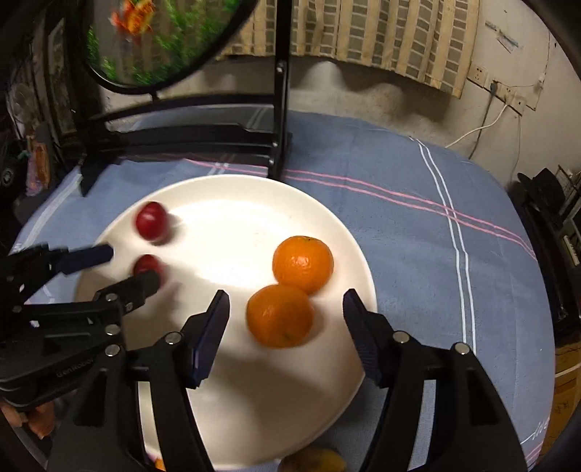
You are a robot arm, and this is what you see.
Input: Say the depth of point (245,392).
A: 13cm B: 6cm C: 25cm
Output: A
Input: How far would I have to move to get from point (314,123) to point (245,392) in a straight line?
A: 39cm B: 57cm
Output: A
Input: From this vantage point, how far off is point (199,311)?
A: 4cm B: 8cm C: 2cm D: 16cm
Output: D
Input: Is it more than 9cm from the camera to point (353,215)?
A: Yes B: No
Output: A
